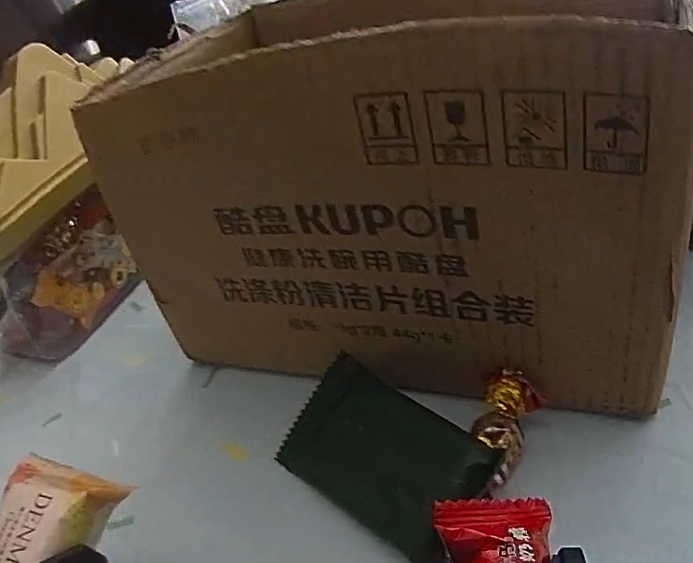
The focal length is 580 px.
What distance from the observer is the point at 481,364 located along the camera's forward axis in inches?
8.17

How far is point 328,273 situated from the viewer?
21.0 cm

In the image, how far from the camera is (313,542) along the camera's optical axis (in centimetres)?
19.2

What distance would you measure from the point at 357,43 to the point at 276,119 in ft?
0.13

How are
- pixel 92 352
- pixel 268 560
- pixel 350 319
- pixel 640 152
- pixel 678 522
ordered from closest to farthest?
pixel 640 152
pixel 678 522
pixel 268 560
pixel 350 319
pixel 92 352

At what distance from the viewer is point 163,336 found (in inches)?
12.93

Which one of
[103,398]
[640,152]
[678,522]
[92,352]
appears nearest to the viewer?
[640,152]

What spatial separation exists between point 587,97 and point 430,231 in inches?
2.60

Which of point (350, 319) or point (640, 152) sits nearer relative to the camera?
point (640, 152)

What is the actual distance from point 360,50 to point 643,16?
0.16 meters

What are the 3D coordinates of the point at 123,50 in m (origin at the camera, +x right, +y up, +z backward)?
(-0.779, 0.792, -1.729)

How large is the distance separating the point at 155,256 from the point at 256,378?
7.6cm

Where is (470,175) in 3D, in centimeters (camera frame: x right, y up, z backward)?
(3.4, 3.1, -15.9)

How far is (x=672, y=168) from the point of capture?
0.428 ft

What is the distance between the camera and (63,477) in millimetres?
151

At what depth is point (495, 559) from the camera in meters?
0.10

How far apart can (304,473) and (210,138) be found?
127 mm

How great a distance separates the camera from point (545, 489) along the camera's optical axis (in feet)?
0.59

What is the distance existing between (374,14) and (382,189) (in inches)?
6.17

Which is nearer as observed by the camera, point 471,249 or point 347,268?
point 471,249

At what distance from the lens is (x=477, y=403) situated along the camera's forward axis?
222 millimetres

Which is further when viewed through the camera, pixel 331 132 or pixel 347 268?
pixel 347 268

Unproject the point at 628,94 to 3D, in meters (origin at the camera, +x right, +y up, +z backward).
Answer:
(0.065, 0.049, -0.124)
